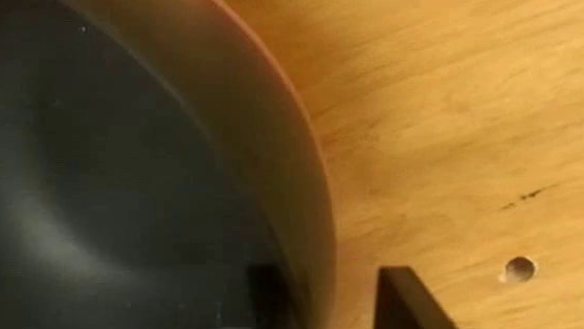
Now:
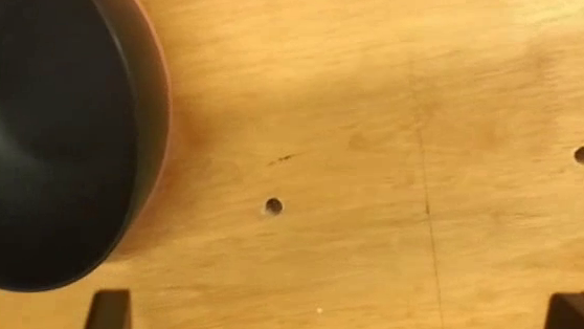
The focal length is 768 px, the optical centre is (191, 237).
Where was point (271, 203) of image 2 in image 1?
[515, 265]
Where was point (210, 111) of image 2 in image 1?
[395, 143]
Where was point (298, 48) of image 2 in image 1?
[535, 16]
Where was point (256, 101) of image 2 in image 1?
[470, 114]
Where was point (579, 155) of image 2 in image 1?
out of view
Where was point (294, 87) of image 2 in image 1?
[535, 81]
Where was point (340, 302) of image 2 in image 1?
out of view
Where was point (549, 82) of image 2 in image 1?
out of view
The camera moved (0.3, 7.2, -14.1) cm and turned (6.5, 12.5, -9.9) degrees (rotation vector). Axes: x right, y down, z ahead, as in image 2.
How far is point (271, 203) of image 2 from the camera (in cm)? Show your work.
Same point in image 1: (515, 265)
Lens distortion: small
Corrected for the turn = (515, 265) rotated by (-6.5, -12.5, 9.9) degrees = (319, 387)
Shift in y = 387 - 203 = 184 px
Pixels from centre = 387 - 237 = 150 px
Depth = (focal length * move down - pixels from centre * move ahead) / shift = (768 * 7.2 - 150 * (-14.1)) / 184 = (5529.6 - (-2115)) / 184 = 7644.6 / 184 = 41.5 cm
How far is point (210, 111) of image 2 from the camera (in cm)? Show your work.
Same point in image 1: (395, 143)
Lens distortion: small
Corrected for the turn = (395, 143) rotated by (-6.5, -12.5, 9.9) degrees = (228, 253)
Shift in y = 253 - 111 = 142 px
Pixels from centre = 253 - 237 = 16 px
Depth = (focal length * move down - pixels from centre * move ahead) / shift = (768 * 7.2 - 16 * (-14.1)) / 142 = (5529.6 - (-225.6)) / 142 = 5755.2 / 142 = 40.5 cm
